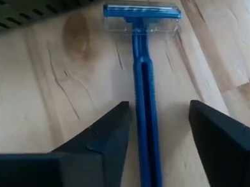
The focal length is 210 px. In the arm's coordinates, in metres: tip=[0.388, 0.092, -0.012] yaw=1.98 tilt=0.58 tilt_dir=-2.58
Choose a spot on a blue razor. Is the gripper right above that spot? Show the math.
Blue razor: at (142, 72)
Going straight down, the gripper lands at: (163, 108)
Offset right in the picture: about -0.011 m
Offset up in the picture: about 0.018 m
Picture right, in the arm's axes = (cos(yaw), sin(yaw)) = (cos(1.98), sin(1.98)) = (-0.398, 0.917)
Picture up, in the arm's axes = (-sin(yaw), cos(yaw)) = (-0.917, -0.398)
Move = offset right * picture right + offset up * picture up = -0.011 * (-0.398, 0.917) + 0.018 * (-0.917, -0.398) = (-0.012, -0.017) m
Target = tip + move = (0.388, 0.092) + (-0.012, -0.017) = (0.376, 0.075) m
Distance to move = sqrt((-0.012)^2 + (-0.017)^2) = 0.021 m
Lined up (within 0.02 m)? 0.021 >= 0.02, so no
